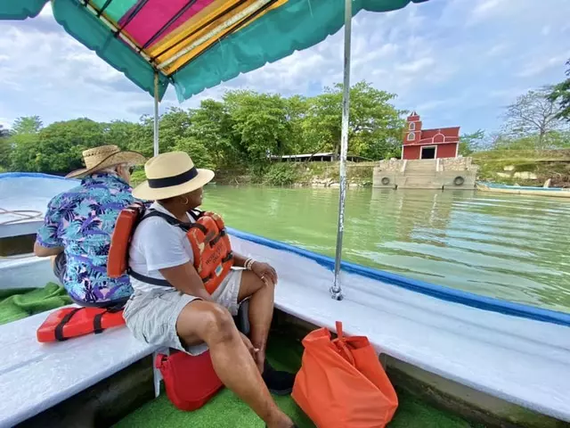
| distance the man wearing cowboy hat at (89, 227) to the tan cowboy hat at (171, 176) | 0.47 meters |
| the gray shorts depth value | 1.33 meters |
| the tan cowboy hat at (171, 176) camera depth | 1.44 meters |
